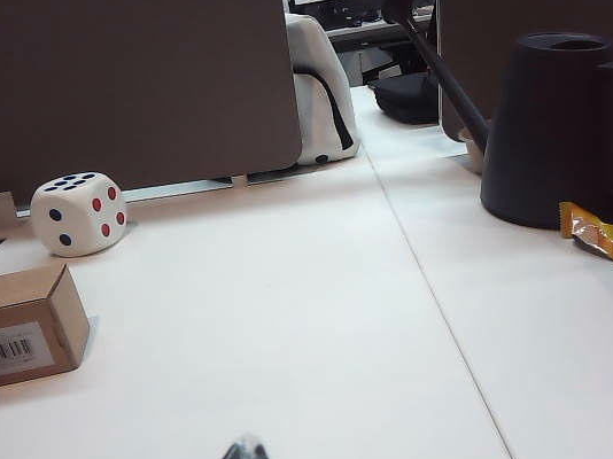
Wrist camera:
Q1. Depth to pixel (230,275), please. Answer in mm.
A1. 521 millimeters.

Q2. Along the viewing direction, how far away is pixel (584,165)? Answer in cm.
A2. 49.2 centimeters.

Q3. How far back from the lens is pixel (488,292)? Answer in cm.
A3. 43.5 centimeters.

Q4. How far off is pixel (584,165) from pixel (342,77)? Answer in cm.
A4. 41.6 centimeters.

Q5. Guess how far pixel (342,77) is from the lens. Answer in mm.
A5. 811 millimeters.

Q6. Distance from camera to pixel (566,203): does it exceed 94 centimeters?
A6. No.

